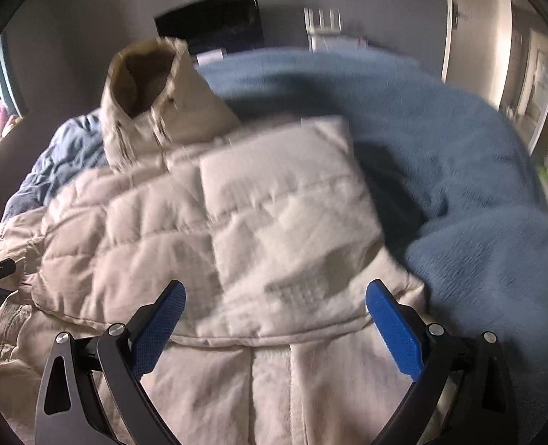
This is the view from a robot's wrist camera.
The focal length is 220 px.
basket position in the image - No basket in this image
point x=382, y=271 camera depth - 13.0 cm
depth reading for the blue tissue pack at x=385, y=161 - Not in view
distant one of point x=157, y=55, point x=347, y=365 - Point x=157, y=55
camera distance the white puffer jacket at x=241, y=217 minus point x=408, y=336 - 12.0 cm
